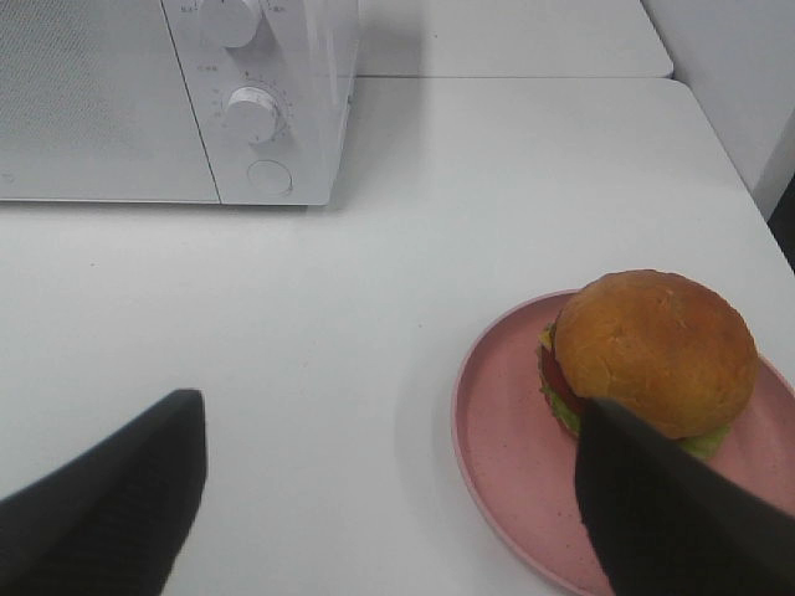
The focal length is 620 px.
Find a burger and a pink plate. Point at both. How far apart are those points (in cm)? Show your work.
Burger: at (652, 354), depth ≈ 30.3 cm
Pink plate: at (497, 422), depth ≈ 38.5 cm
Offset across the image ≈ 8.1 cm
Depth offset = 38.5 - 30.3 = 8.2 cm
Total distance = sqrt(offset across the image^2 + depth offset^2) = sqrt(8.1^2 + 8.2^2) = 11.5 cm
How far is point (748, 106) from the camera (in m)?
0.553
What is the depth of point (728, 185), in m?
0.548
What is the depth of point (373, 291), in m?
0.470
